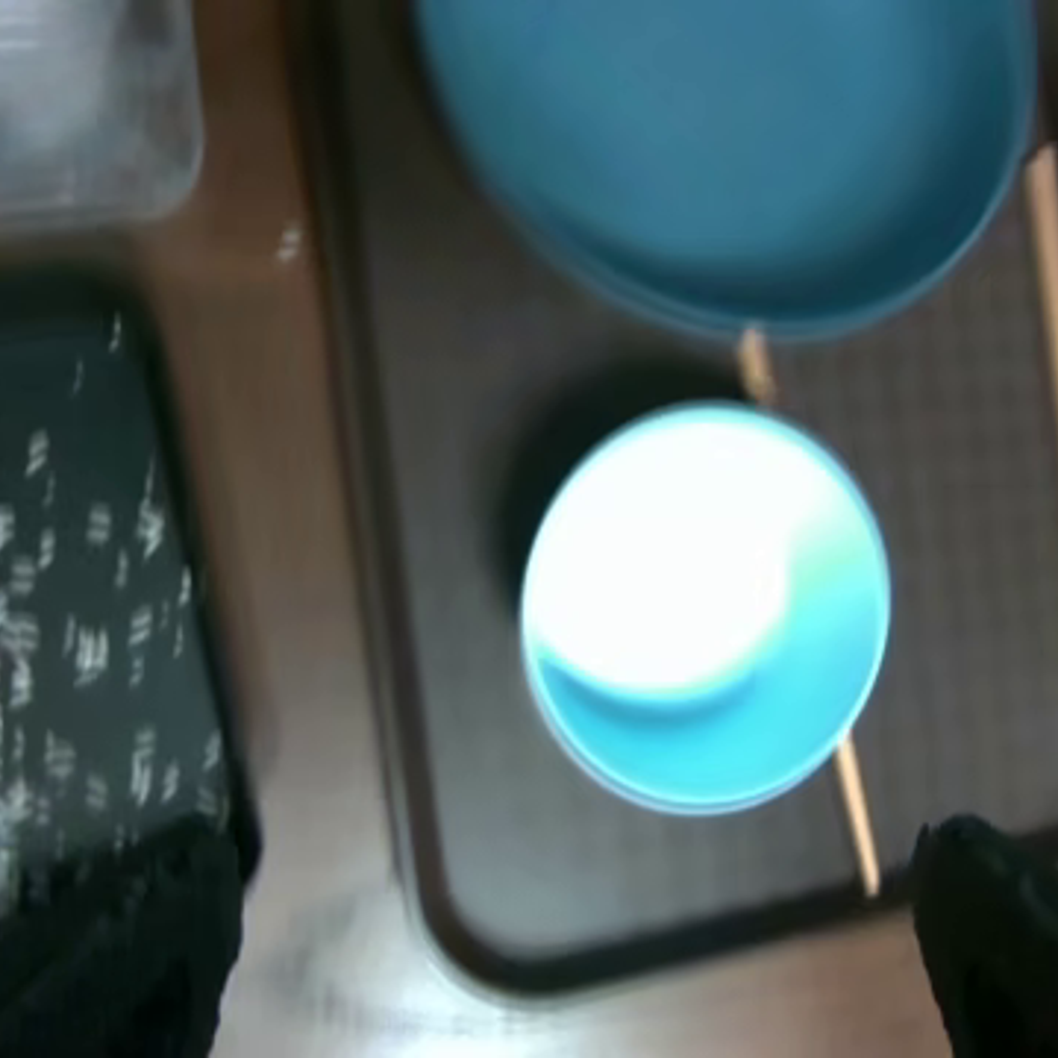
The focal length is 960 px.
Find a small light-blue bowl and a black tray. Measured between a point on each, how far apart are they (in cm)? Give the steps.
Small light-blue bowl: pixel (706, 586), depth ≈ 33.7 cm
Black tray: pixel (583, 891), depth ≈ 32.8 cm
Difference across the image ≈ 11.3 cm
Depth difference = 33.7 - 32.8 = 0.9 cm
Total distance = √(difference across the image² + depth difference²) = √(11.3² + 0.9²) = 11.3 cm
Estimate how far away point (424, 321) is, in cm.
31.5
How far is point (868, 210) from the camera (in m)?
0.337
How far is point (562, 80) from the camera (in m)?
0.323
